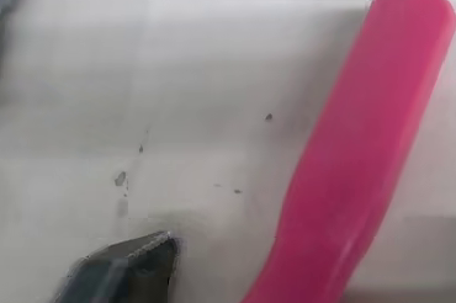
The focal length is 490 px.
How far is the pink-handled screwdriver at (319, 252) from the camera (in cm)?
8.6
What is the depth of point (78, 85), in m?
0.120
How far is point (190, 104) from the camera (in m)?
0.116
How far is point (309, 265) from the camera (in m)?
0.085
